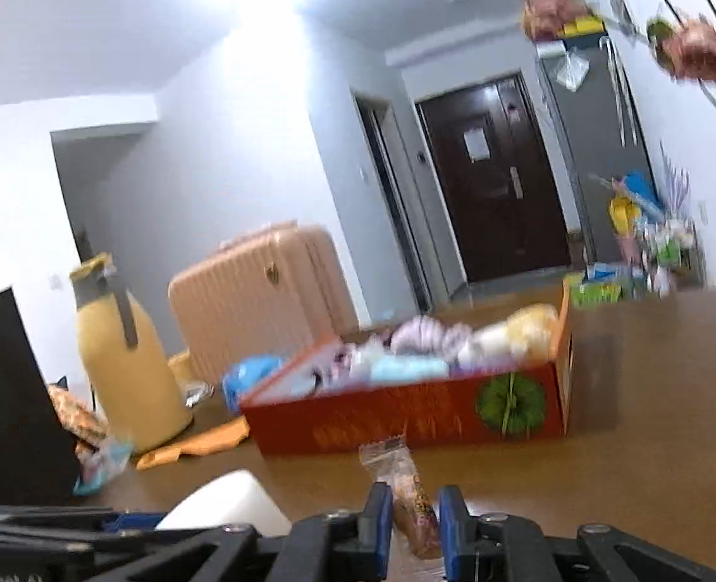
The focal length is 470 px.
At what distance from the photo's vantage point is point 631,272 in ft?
7.835

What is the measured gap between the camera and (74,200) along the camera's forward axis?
4214mm

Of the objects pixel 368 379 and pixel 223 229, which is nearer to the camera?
pixel 368 379

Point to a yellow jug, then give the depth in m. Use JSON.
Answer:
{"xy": [126, 352], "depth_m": 0.658}

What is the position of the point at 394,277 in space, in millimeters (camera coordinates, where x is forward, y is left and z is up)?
(3650, -279, 106)

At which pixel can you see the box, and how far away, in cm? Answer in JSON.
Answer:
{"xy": [414, 415], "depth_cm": 38.0}

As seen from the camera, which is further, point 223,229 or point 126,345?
point 223,229

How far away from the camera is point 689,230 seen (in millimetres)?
1648

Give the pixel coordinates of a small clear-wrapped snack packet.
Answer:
(411, 501)

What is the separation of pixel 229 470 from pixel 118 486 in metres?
0.210

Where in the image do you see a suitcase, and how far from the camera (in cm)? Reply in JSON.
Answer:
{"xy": [259, 295], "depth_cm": 74.9}

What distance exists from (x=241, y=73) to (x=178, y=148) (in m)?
0.817

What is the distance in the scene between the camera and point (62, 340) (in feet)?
8.387

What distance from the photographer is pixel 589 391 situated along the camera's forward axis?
1.294ft

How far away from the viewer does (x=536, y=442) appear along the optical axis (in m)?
0.342

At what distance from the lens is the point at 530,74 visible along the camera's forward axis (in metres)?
4.233

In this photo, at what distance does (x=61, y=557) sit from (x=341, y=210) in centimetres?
303.3

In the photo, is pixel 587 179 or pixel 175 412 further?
pixel 587 179

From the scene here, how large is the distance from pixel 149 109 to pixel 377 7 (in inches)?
79.45

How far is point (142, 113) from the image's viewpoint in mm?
3439

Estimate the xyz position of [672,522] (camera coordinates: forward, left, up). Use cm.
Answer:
(20.0, -18.0, -12.6)
